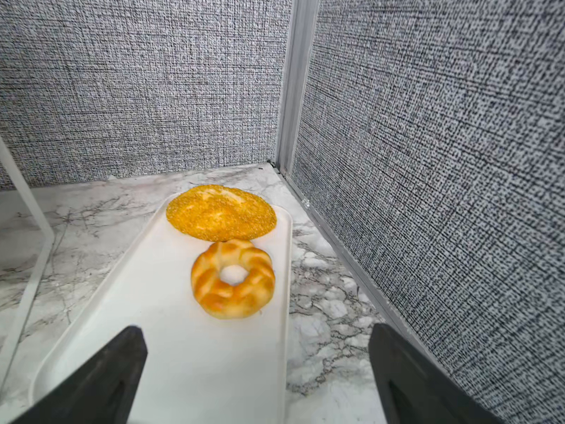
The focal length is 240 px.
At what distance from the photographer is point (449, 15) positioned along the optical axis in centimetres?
26.4

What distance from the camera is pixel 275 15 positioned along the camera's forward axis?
1.409 feet

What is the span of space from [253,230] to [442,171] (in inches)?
9.50

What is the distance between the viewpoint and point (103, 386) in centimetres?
6.9

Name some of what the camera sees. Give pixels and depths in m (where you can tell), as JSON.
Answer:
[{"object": "sesame bread", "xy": [219, 217], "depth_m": 0.327}, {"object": "ring bread", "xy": [233, 282]}]

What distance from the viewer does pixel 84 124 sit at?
0.39 metres

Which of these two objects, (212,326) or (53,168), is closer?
(212,326)

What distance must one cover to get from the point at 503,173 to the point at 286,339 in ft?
0.84

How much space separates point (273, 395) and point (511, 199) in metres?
0.28

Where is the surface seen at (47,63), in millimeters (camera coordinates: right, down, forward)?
(-378, -222, 334)

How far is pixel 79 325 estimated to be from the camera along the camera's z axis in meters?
0.23

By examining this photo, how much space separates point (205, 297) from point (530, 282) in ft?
1.01

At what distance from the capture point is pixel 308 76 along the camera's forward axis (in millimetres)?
492

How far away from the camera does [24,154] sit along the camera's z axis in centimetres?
37.2

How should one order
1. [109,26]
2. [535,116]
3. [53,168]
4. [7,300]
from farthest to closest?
[53,168], [109,26], [7,300], [535,116]

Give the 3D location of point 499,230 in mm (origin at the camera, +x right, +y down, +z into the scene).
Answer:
(205, 16, 252)

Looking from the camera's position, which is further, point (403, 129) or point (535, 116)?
point (403, 129)

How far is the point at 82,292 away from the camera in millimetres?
266
